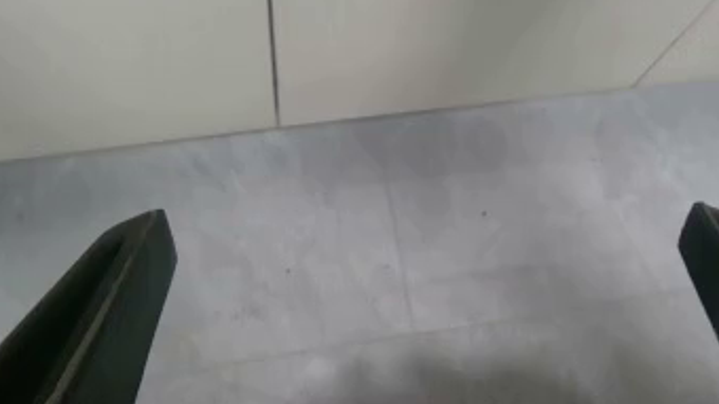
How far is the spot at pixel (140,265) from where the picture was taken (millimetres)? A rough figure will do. 117 millimetres
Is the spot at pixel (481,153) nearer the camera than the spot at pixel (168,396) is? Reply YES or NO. NO
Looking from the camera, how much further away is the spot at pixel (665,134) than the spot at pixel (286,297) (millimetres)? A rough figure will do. 118 millimetres
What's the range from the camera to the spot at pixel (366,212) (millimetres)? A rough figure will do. 808 millimetres
